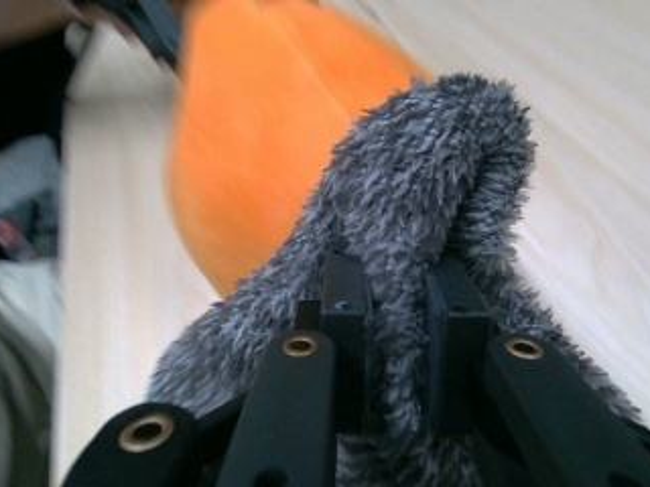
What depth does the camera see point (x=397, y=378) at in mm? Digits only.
76
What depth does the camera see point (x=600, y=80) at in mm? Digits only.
268
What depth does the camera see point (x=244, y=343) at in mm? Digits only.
86
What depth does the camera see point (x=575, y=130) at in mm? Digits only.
244
